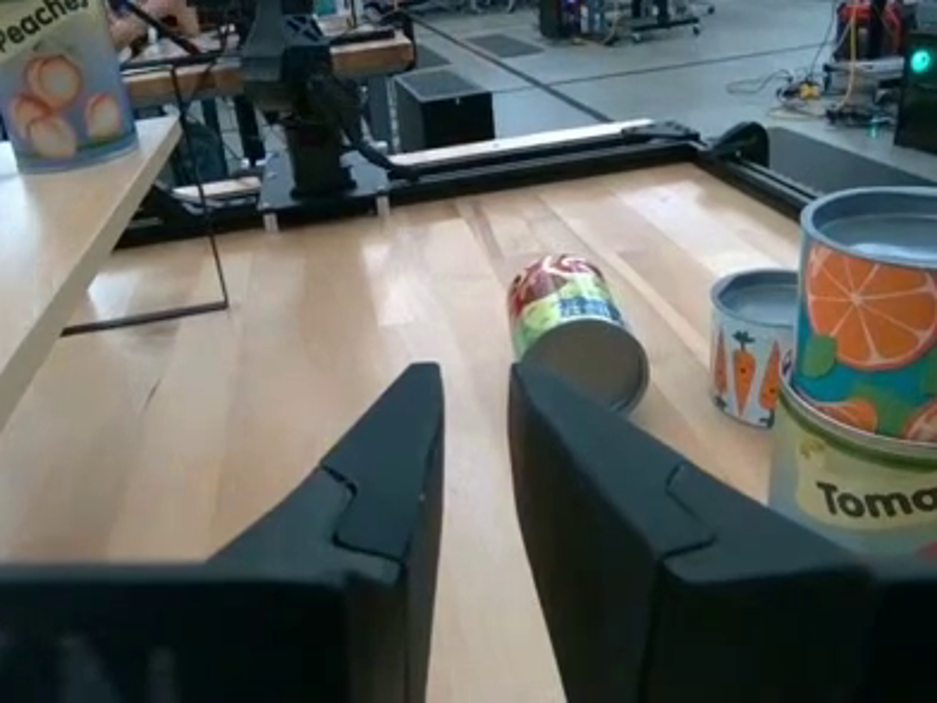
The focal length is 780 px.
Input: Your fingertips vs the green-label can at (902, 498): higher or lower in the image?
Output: higher
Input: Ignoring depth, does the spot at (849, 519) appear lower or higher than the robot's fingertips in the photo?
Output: lower
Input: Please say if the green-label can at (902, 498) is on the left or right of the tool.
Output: right
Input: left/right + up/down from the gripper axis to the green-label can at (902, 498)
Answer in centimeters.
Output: 12.5 cm to the right, 7.8 cm down
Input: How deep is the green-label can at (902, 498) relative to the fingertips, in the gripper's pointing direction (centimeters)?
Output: approximately 8.4 cm
